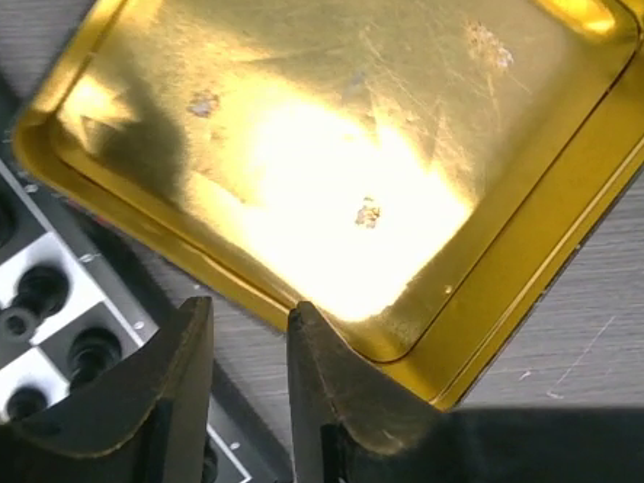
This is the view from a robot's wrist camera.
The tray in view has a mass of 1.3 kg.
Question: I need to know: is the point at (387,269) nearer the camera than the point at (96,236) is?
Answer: no

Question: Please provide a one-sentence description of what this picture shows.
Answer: The picture shows a shiny gold tray on a grey wood-grain surface, beside part of a checkered board holding dark pieces, with two dark gripper fingers in the foreground.

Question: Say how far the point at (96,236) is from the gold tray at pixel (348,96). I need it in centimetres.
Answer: approx. 10.7 cm

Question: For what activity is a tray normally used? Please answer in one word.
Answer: Carrying

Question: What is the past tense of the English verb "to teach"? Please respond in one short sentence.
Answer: The past tense of "to teach" is "taught".

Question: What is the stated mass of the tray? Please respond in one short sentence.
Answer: The mass of the tray is 1.3 kg.

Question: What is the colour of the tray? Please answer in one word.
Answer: Gold

